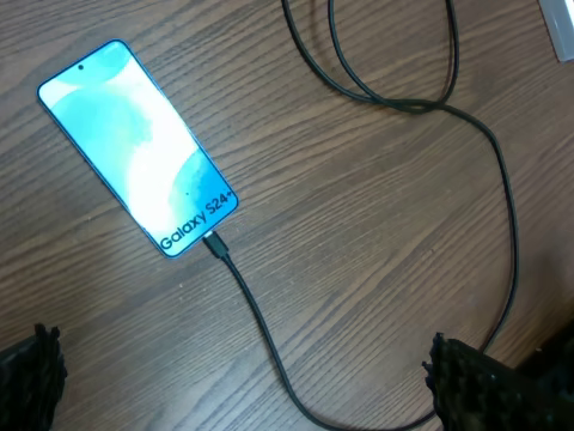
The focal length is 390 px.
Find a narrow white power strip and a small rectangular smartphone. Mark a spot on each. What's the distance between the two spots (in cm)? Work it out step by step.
Narrow white power strip: at (572, 34), depth ≈ 42.7 cm
Small rectangular smartphone: at (103, 99), depth ≈ 28.2 cm
Gap across the image ≈ 47.9 cm
Depth gap = 42.7 - 28.2 = 14.5 cm
Distance = √(gap across the image² + depth gap²) = √(47.9² + 14.5²) = 50.0 cm
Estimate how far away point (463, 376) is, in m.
0.082
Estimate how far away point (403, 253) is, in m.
0.385
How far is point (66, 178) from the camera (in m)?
0.284
